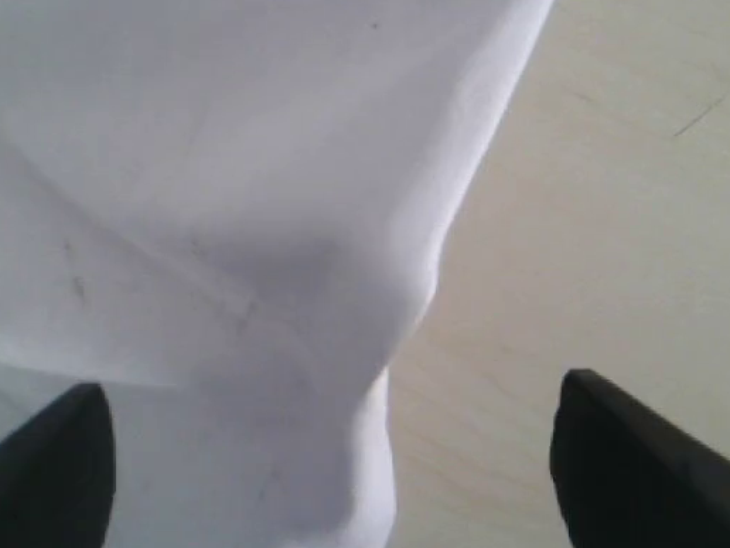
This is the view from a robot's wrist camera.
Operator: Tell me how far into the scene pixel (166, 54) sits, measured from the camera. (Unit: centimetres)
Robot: about 16 centimetres
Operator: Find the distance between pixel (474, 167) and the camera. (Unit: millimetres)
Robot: about 175 millimetres
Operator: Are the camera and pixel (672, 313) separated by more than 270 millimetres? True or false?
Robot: false
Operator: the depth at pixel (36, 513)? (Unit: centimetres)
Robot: about 8 centimetres
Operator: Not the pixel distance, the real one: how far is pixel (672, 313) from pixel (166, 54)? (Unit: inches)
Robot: about 6 inches
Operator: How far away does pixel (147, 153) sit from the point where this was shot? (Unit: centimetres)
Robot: about 17 centimetres
